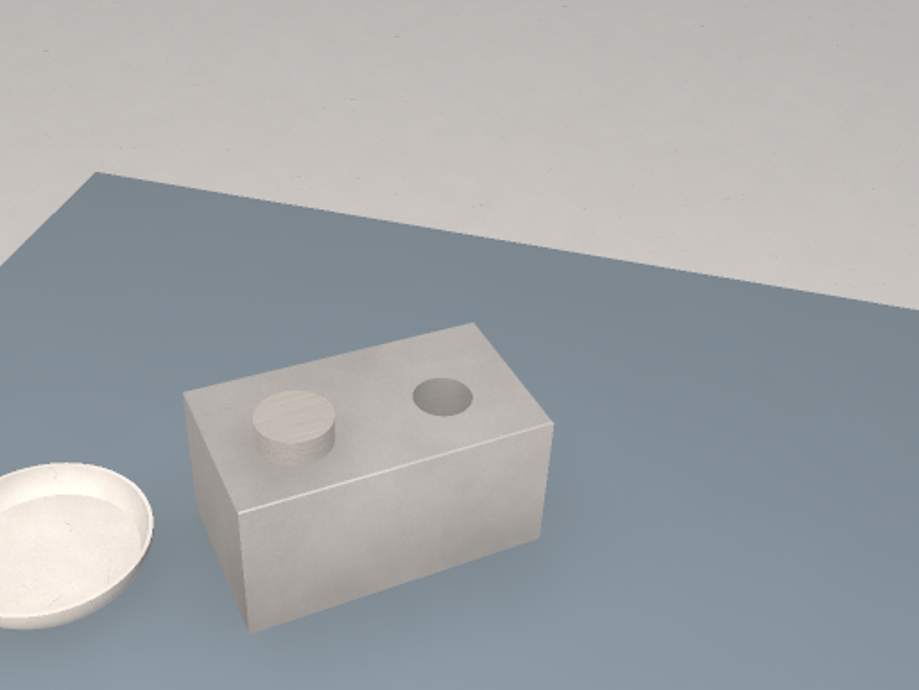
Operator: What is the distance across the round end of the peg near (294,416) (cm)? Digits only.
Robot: 2.4
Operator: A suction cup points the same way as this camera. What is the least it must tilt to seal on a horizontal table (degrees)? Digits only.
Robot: 53
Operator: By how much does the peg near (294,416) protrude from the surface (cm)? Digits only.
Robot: 0.9
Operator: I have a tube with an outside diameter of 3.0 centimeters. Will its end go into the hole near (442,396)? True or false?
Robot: false
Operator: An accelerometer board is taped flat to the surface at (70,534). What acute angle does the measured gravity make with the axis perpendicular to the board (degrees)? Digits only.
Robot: 0
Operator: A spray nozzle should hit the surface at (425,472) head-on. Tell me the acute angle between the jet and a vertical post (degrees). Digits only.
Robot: 90
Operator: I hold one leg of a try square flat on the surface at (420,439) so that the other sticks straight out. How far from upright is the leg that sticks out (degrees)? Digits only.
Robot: 0
